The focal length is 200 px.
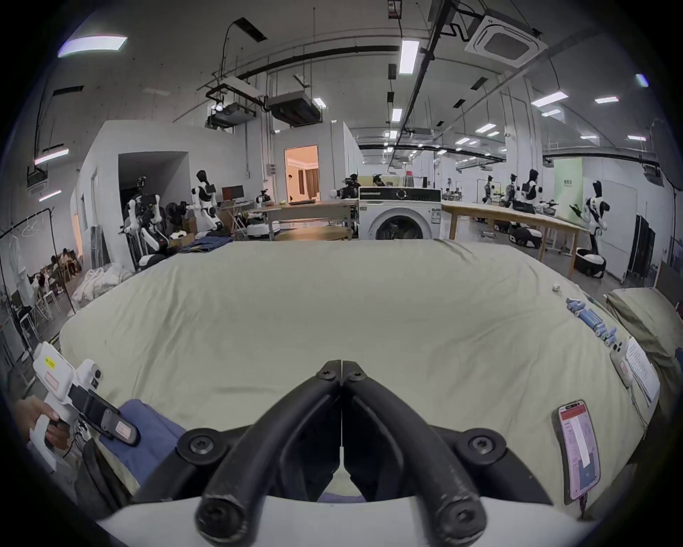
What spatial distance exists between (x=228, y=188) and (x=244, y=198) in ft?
3.043

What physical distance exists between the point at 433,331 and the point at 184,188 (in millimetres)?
5653

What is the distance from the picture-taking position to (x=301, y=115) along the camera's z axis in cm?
442.3

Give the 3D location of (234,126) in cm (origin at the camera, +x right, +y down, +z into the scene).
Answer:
(-335.2, -462.0, 467.3)

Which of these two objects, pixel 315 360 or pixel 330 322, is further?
pixel 330 322

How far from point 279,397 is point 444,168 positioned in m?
8.451

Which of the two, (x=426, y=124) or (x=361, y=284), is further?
(x=426, y=124)

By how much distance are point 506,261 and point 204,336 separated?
1.018 metres

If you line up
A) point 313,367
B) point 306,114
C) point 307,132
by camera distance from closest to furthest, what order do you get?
point 313,367
point 306,114
point 307,132

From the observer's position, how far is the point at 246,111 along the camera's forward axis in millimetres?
4059

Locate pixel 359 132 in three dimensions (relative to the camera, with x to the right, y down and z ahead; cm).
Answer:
(78.7, -597.4, 719.8)

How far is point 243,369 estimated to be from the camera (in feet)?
0.893

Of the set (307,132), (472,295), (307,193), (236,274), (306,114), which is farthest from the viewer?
(307,193)

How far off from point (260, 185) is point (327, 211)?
5022 millimetres

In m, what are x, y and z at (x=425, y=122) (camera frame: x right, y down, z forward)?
(3.561, -6.389, 6.527)

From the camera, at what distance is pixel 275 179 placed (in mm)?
5967

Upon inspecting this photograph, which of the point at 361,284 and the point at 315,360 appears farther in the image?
the point at 361,284

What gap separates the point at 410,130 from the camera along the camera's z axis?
668.2 centimetres

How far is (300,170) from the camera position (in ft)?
20.482

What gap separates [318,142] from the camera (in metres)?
5.394

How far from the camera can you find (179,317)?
0.389 m

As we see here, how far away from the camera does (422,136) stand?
260.66 inches

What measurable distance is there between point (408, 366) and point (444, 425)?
0.108 metres
